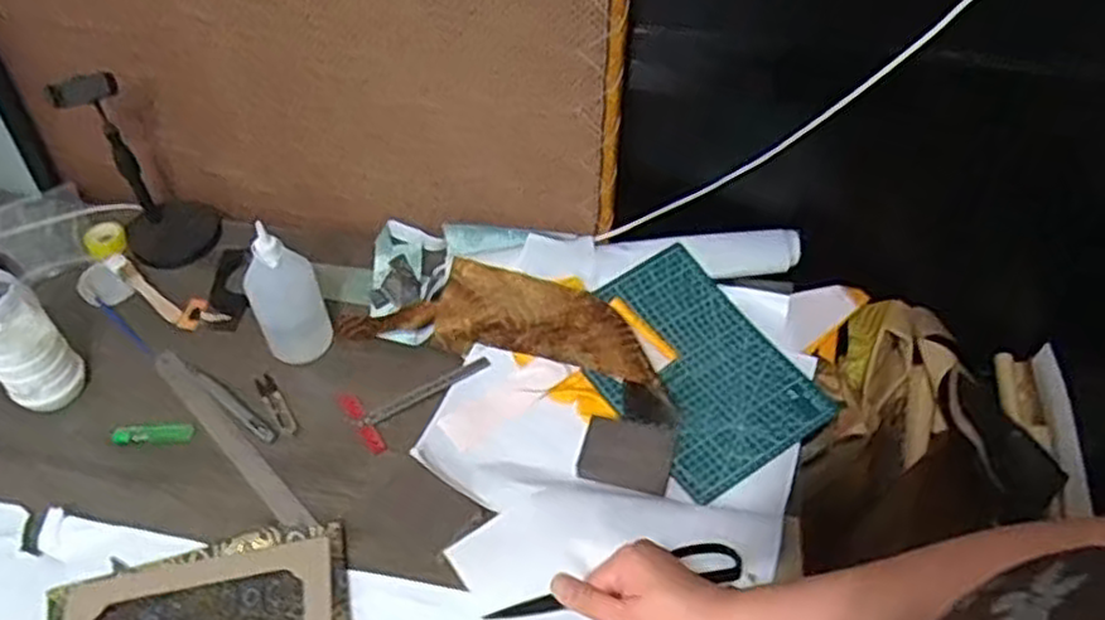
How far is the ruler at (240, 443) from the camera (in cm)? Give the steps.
Edges: (157, 352), (301, 526)
True size parallel to the image plane ≈ 25.4 cm
Size in pixels = √((301 - 157)² + (526 - 352)²) = 226 px
Focal length ≈ 810 px
Distance from the camera = focal length · true size / size in pixels = 810 · 25.4 / 226 = 91.0 cm
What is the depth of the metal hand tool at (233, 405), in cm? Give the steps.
Edges: (190, 367), (274, 441)
True size parallel to the image plane ≈ 13.1 cm
Size in pixels = √((274 - 190)² + (441 - 367)²) = 112 px
Distance from the camera = focal length · true size / size in pixels = 810 · 13.1 / 112 = 94.7 cm
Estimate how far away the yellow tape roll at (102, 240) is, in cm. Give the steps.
Edges: (82, 240), (127, 240)
True size parallel to the image plane ≈ 6.2 cm
Size in pixels = 127 - 82 = 45 px
Distance from the camera = focal length · true size / size in pixels = 810 · 6.2 / 45 = 111.6 cm
